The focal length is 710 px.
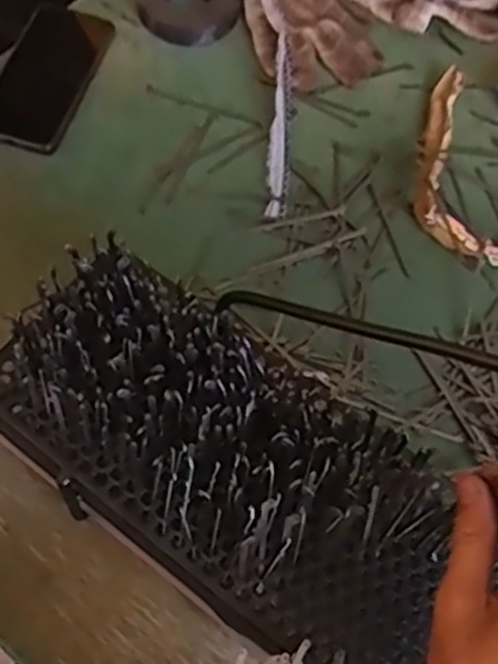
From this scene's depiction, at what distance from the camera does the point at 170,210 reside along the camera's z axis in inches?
24.83

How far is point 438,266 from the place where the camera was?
2.023 feet

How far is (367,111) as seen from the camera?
2.311 ft

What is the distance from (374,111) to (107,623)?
1.680ft

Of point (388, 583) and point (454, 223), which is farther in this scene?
point (454, 223)

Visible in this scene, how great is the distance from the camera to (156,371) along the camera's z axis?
15.70 inches

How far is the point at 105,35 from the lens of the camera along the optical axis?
71.7 cm

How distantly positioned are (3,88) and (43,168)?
87mm

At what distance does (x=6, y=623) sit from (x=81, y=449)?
0.129 m

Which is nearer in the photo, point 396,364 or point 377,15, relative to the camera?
point 396,364

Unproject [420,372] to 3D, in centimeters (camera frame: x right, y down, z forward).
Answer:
(13.2, 3.4, 55.9)

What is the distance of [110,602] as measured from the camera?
0.448 metres

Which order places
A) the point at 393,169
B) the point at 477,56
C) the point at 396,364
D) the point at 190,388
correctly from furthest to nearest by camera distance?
the point at 477,56
the point at 393,169
the point at 396,364
the point at 190,388

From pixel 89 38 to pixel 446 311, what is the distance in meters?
0.412

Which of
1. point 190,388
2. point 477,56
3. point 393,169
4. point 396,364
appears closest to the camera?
point 190,388

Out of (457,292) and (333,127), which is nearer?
(457,292)

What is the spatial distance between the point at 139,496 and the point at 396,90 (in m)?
0.489

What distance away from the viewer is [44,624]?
43.2cm

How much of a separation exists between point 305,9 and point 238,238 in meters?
0.277

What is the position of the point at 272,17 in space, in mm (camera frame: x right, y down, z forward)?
(21, -290, 733)

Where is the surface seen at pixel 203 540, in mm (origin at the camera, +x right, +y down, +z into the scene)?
(-26, 120, 395)

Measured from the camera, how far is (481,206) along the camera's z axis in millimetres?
658

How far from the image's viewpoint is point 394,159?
2.215 feet
